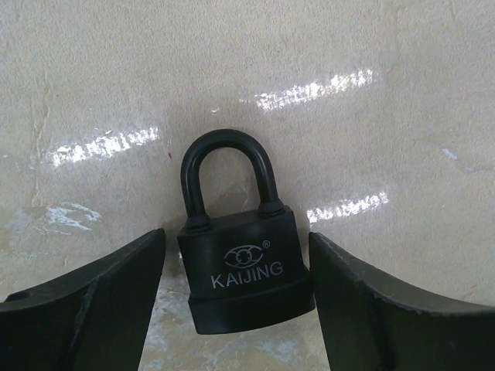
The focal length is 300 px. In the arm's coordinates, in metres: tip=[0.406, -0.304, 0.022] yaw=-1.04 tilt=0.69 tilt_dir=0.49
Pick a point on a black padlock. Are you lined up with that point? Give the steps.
Black padlock: at (248, 274)
Spot straight below the gripper: (235, 237)
Gap right in the image ~ 0.005 m
Gap up in the image ~ -0.009 m
Image right, in the arm's axes = (cos(yaw), sin(yaw)) = (cos(-1.04), sin(-1.04)) = (0.506, -0.862)
Image up, in the arm's axes = (-sin(yaw), cos(yaw)) = (0.862, 0.506)
Move = gap right * image right + gap up * image up = 0.005 * (0.506, -0.862) + (-0.009) * (0.862, 0.506) = (-0.005, -0.009) m
Target = tip + move = (0.406, -0.304) + (-0.005, -0.009) = (0.401, -0.313) m
Length of the move = sqrt((-0.005)**2 + (-0.009)**2) = 0.010 m
Lined up (within 0.02 m)? 0.010 < 0.02, so yes
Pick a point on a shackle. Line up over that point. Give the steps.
Shackle: at (222, 138)
Spot straight below the gripper: (235, 237)
Gap right in the image ~ -0.007 m
Gap up in the image ~ 0.048 m
Image right, in the arm's axes = (cos(yaw), sin(yaw)) = (cos(-1.04), sin(-1.04)) = (0.506, -0.862)
Image up, in the arm's axes = (-sin(yaw), cos(yaw)) = (0.862, 0.506)
Move = gap right * image right + gap up * image up = -0.007 * (0.506, -0.862) + 0.048 * (0.862, 0.506) = (0.038, 0.030) m
Target = tip + move = (0.406, -0.304) + (0.038, 0.030) = (0.444, -0.274) m
Length of the move = sqrt(0.038**2 + 0.030**2) = 0.048 m
Lined up to begin with (within 0.02 m)? 0.048 >= 0.02, so no
